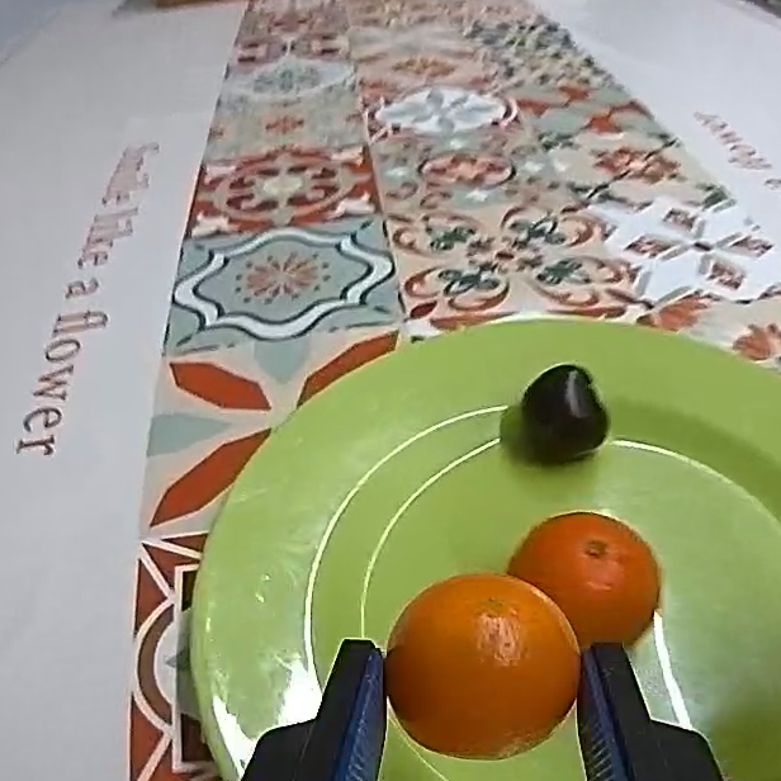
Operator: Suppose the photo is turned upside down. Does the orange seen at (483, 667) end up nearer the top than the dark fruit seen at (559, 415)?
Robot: Yes
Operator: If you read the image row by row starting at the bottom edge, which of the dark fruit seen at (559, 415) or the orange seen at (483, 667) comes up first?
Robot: The orange
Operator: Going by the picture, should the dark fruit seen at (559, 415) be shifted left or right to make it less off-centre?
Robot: Left
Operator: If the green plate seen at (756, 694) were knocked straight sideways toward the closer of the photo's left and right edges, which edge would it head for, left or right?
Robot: Right
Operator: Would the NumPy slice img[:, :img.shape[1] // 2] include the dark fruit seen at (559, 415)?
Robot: No
